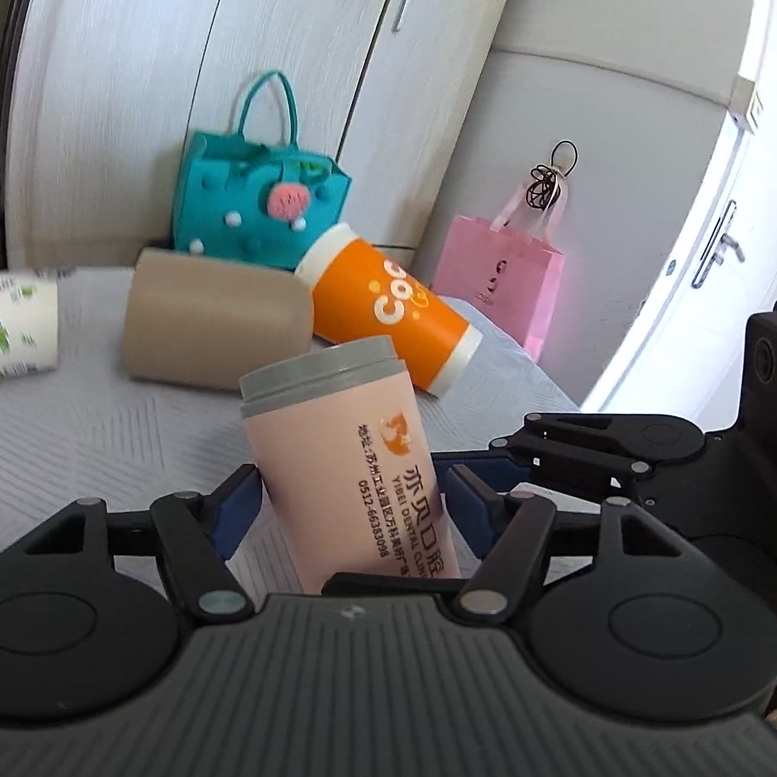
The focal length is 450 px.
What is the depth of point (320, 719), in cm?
3.8
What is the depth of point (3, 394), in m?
0.200
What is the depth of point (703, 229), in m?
0.636
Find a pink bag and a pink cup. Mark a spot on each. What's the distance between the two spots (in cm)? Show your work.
Pink bag: at (500, 287), depth ≈ 92.7 cm
Pink cup: at (345, 473), depth ≈ 12.6 cm
Gap in the image plane ≈ 39.0 cm
Depth gap = 92.7 − 12.6 = 80.1 cm
Total distance = √(gap in the image plane² + depth gap²) = √(39.0² + 80.1²) = 89.1 cm
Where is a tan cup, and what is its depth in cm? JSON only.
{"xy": [216, 320], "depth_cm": 23.1}
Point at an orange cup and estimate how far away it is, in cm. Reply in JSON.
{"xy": [389, 311], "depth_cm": 30.7}
